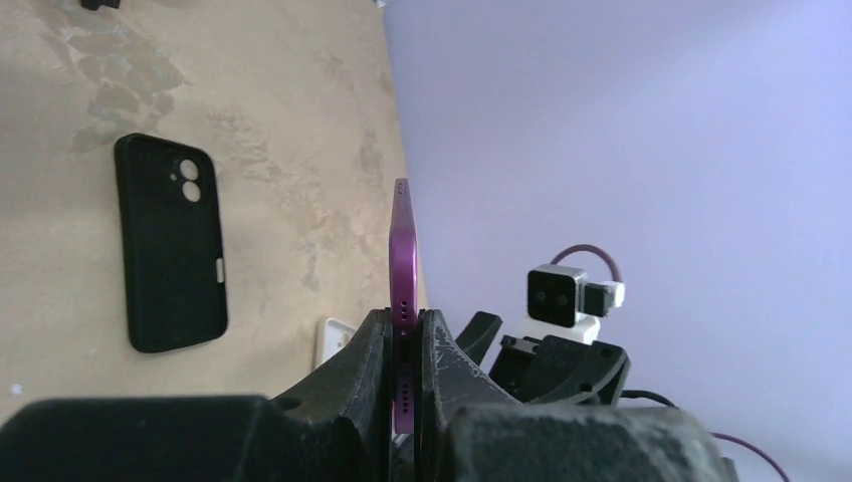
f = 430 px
> Hey, how wide's the black case near x=170, y=225? Roughly is fine. Tell me briefly.
It's about 7cm across.
> Estimate depth: the black case near x=170, y=225. Roughly is fine. Tell me briefly.
Somewhere near 31cm.
> Please tell me the depth of the purple phone near x=403, y=308 as seen from the camera. Roughly is fine. Tell me briefly.
The purple phone near x=403, y=308 sits about 12cm away.
> Let me check the distance from the black case near x=170, y=225 to the purple phone near x=403, y=308. Roughly is fine. Tell me briefly.
27cm or so.
> How long is the black case near x=170, y=225 please? Roughly is fine. Tell me briefly.
About 15cm.
